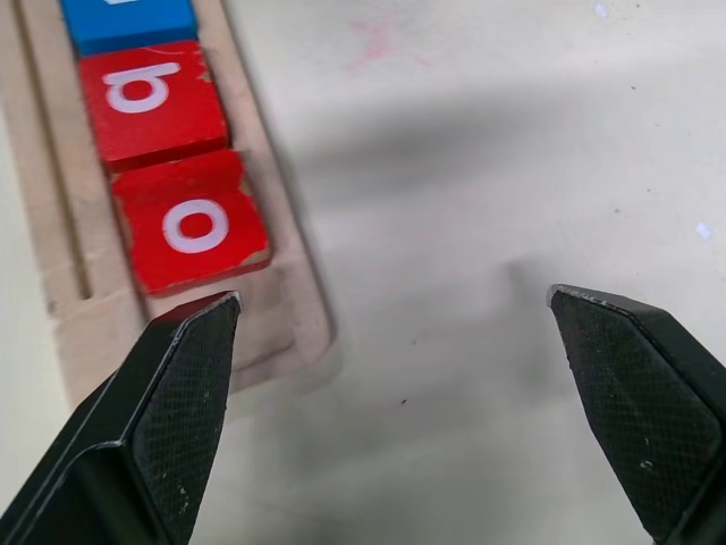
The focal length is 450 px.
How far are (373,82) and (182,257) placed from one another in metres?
0.081

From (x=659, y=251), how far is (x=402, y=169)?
86 mm

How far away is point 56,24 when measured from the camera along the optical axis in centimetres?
11.9

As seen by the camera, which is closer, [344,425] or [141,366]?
[141,366]

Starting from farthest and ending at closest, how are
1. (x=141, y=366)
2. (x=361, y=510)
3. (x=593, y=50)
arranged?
(x=593, y=50) → (x=361, y=510) → (x=141, y=366)

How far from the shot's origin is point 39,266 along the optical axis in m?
0.107

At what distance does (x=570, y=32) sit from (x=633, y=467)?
0.149 metres

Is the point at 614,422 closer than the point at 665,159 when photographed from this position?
Yes

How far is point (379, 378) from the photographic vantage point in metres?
0.119

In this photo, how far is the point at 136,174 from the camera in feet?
0.358

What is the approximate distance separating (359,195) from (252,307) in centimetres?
4.4

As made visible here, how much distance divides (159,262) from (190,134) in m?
0.034

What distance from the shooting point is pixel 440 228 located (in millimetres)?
132

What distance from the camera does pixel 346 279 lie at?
0.404 ft

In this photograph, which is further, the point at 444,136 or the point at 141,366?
the point at 444,136

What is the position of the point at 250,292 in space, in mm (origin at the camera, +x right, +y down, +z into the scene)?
(-27, 5, 114)

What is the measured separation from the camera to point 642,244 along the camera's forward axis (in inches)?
5.50

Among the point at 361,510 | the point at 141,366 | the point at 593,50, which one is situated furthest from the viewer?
the point at 593,50

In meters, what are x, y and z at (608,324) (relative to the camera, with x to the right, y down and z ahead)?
(0.046, 0.010, 0.081)

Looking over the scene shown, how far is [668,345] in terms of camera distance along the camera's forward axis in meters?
0.069

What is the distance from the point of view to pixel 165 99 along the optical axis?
11.4 centimetres

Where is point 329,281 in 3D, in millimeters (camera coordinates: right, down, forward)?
(-8, 3, 122)

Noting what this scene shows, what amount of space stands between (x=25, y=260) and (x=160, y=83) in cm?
5.6
